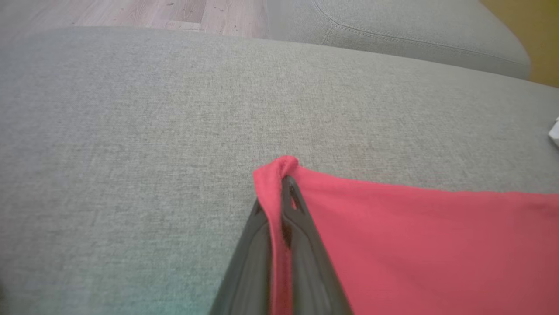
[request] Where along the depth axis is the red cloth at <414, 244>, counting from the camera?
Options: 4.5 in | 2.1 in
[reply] 4.5 in
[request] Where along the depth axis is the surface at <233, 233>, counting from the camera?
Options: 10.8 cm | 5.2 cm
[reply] 10.8 cm
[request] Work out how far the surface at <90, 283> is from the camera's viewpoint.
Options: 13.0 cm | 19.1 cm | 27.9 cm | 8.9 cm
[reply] 8.9 cm
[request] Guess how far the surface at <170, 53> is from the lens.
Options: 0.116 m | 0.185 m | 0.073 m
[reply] 0.185 m
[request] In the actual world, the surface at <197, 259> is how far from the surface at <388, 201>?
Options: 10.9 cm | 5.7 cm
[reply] 10.9 cm
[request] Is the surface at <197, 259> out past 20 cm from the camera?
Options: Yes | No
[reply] No
